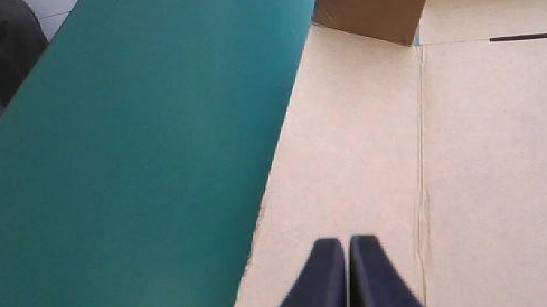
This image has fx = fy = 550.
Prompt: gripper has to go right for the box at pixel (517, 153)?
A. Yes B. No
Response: A. Yes

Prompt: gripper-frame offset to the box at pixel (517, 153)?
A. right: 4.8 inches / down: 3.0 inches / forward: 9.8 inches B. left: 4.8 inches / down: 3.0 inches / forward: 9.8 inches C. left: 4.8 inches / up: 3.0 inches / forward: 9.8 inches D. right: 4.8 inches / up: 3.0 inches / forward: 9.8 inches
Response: A. right: 4.8 inches / down: 3.0 inches / forward: 9.8 inches

